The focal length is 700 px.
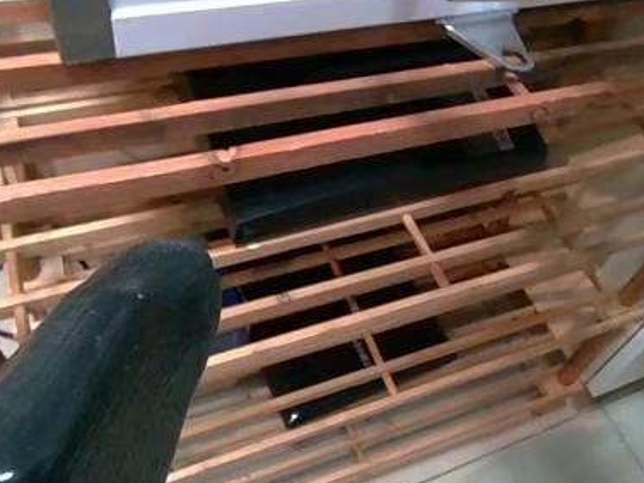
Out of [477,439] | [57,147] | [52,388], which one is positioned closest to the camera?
[52,388]

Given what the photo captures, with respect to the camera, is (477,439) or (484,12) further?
(477,439)

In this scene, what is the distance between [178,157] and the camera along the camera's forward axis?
0.29 meters

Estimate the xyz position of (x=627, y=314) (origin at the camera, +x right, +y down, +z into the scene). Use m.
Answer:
(0.337, 0.082, 0.737)

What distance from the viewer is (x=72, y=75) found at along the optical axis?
31.2cm

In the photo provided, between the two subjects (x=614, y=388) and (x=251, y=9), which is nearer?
(x=251, y=9)

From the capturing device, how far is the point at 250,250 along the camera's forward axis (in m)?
0.40

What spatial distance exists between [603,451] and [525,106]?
0.67 metres

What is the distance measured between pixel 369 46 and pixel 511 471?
652mm

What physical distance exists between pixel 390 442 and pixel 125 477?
0.80 metres

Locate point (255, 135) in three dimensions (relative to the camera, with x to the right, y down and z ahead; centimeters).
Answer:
(-3.2, -5.1, 33.6)

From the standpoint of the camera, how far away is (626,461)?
2.788ft

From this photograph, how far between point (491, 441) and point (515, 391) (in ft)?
0.24

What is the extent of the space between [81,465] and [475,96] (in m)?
0.33

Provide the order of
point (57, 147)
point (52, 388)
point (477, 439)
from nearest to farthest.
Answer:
point (52, 388), point (57, 147), point (477, 439)

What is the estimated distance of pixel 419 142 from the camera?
1.086ft

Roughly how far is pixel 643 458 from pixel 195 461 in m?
0.55

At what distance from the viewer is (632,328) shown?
772mm

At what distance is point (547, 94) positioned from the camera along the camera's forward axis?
339 millimetres

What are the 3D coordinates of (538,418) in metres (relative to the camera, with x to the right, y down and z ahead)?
(0.277, 0.227, 0.866)

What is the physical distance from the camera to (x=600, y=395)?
88.6 cm

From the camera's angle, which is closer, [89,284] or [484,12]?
[89,284]

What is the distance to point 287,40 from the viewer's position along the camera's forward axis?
13.06 inches
